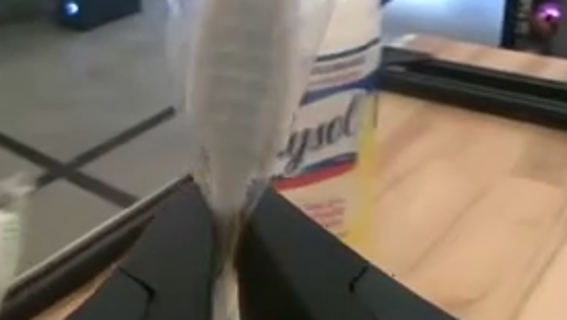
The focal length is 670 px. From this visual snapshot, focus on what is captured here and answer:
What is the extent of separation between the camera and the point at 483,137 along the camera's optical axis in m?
0.671

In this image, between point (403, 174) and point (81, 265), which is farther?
point (403, 174)

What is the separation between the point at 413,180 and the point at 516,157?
101mm

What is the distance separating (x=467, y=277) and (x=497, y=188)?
0.125m

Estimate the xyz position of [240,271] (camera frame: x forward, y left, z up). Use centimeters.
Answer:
(9.4, 0.6, -1.5)

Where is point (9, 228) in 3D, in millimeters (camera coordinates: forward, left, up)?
(219, 94, -24)

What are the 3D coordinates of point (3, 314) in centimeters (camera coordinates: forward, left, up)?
(42.4, 18.4, -10.3)

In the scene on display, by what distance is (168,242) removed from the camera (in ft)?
0.266

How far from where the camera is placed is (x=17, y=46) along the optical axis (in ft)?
11.665

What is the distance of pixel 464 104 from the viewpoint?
2.394 feet

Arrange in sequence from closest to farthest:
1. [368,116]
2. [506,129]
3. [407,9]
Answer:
[368,116] → [506,129] → [407,9]

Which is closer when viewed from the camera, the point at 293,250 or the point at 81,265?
the point at 293,250

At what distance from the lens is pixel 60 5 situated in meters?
3.734

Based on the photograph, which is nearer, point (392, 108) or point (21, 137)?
point (392, 108)

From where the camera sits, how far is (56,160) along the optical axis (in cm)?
243.1

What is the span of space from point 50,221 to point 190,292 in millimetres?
2145

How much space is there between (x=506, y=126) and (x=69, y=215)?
5.546 feet

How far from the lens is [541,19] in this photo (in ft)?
7.543

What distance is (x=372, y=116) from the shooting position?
406 millimetres

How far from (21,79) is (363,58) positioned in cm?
306.8

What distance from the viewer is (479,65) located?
0.797 metres

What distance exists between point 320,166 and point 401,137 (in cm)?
29.1

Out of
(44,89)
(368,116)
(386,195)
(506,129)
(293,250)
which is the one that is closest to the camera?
(293,250)
